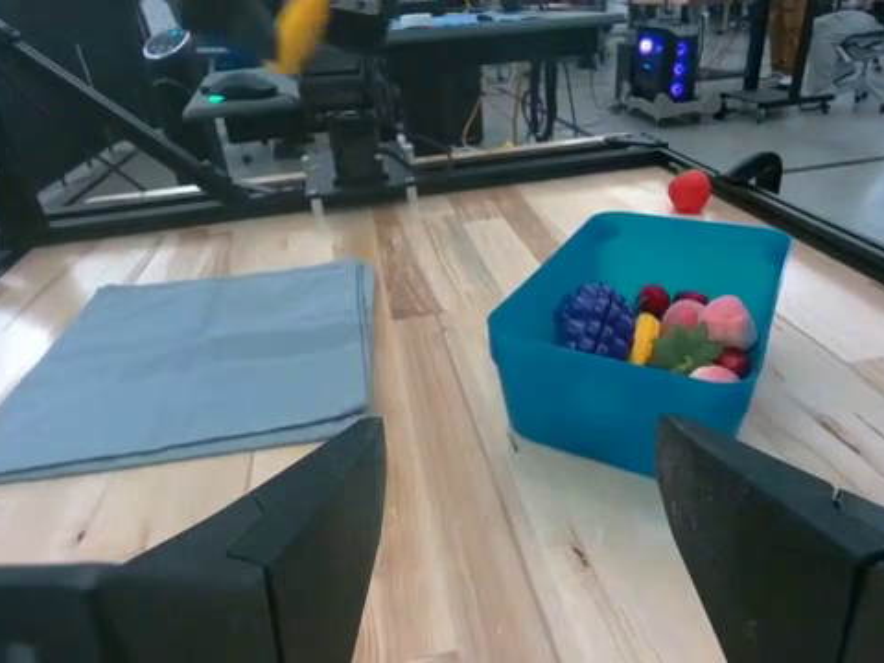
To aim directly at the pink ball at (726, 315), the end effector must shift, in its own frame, down.
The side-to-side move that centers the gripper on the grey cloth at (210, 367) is 181 millimetres left.
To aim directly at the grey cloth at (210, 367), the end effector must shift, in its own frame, down.
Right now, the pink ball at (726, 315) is 269 millimetres from the gripper tips.
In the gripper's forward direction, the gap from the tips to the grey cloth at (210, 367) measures 269 millimetres.
